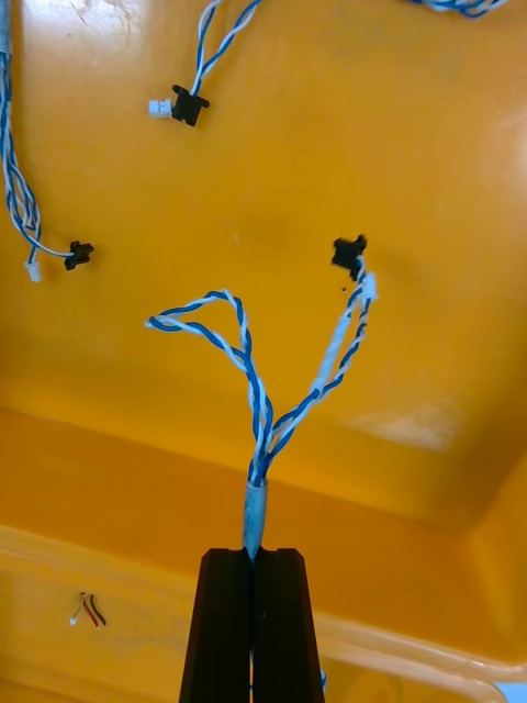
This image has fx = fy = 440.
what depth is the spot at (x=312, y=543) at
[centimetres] Approx. 21.6cm.
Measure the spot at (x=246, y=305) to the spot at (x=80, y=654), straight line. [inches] Approx. 13.1in.
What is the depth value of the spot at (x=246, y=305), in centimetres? Approx. 19.4cm.
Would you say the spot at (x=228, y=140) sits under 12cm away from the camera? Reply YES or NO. NO.
